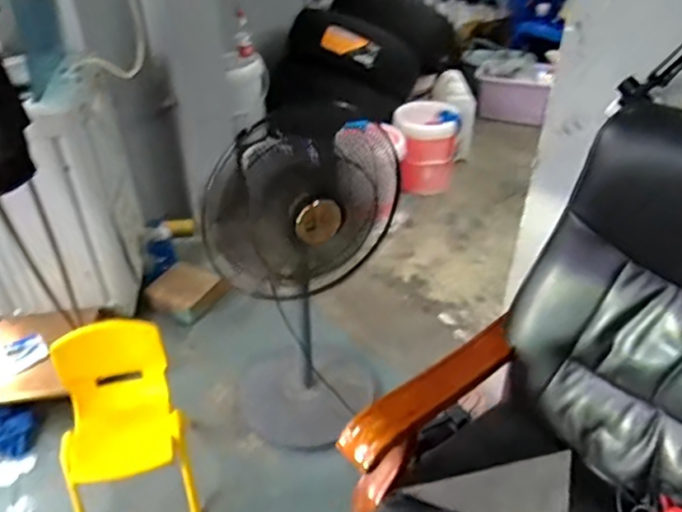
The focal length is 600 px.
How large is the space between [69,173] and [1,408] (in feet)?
2.414

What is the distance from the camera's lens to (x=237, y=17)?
2.665m

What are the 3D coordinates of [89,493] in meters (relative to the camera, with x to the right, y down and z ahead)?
(-0.695, 0.656, 1.596)

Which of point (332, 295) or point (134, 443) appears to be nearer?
point (134, 443)

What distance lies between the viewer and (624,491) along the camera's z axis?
3.692 feet

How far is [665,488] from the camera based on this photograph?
1095 millimetres

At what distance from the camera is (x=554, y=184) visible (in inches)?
52.47

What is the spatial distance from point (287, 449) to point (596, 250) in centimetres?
109.0

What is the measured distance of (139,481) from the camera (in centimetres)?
164.9

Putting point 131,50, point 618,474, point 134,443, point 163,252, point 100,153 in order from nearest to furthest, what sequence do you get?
point 618,474 → point 134,443 → point 100,153 → point 131,50 → point 163,252

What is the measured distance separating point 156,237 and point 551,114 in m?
1.599

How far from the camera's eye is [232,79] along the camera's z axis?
8.604 ft

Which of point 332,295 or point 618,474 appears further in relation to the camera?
point 332,295

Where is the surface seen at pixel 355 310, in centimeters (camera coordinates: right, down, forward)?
(5.6, 22.2, 242.0)

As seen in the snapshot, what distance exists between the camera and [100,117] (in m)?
1.914

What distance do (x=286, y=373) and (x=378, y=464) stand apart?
34.48 inches

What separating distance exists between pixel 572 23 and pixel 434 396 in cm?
76.9

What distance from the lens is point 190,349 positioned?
84.94 inches

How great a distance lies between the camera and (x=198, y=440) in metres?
1.773

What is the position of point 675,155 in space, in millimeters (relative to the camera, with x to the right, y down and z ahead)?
(519, -154, 980)

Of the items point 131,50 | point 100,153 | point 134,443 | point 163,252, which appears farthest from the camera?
point 163,252

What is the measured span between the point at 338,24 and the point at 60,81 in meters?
1.373

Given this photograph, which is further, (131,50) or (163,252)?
(163,252)
